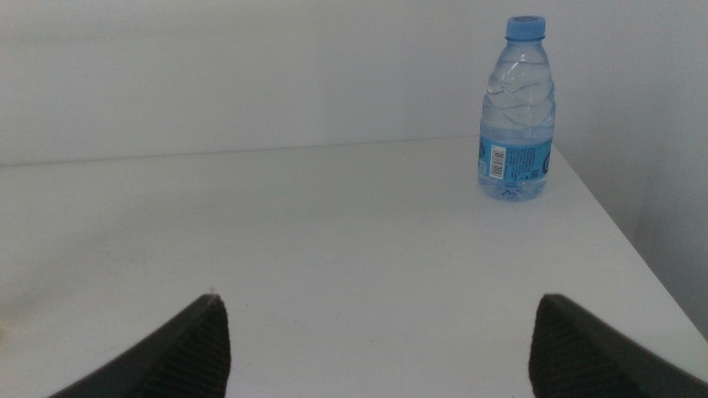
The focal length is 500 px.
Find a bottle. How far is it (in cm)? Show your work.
Location: (517, 123)
Endpoints: (484, 105), (555, 111)
Size in pixels = √((555 − 484)² + (111 − 105)²) = 71 px
Actual size ≈ 6.1 cm
Distance = focal length × actual size ÷ size in pixels = 500 × 6.1 ÷ 71 = 43.0 cm
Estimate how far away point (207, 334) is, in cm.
10.2
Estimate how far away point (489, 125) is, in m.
0.458
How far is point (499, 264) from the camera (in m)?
0.407
